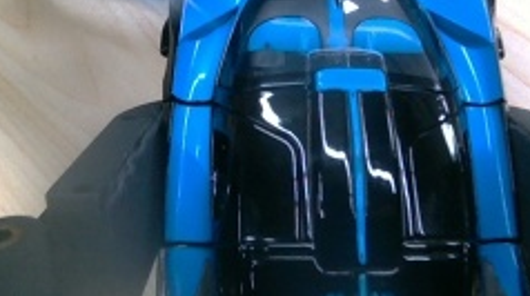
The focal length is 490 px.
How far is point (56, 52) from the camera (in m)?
0.173
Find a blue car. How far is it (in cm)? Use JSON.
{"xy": [341, 263], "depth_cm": 7.3}
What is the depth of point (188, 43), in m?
0.083
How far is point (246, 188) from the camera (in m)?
0.077
